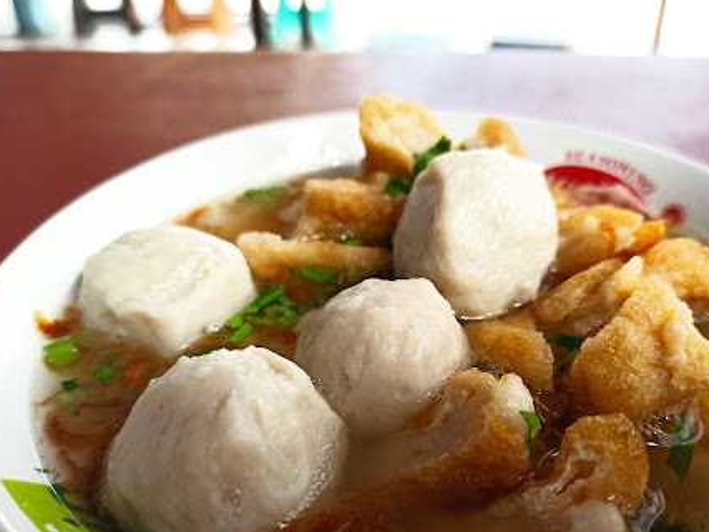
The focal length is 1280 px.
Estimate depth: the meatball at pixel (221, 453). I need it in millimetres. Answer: Close to 205 mm.
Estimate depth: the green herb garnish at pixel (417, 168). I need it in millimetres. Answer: Close to 289 mm.
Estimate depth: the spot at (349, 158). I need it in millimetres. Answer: Close to 322 mm.
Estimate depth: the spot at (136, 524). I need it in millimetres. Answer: Close to 212 mm.
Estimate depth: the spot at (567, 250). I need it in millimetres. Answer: Close to 277 mm.
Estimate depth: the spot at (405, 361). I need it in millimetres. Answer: Close to 227 mm.
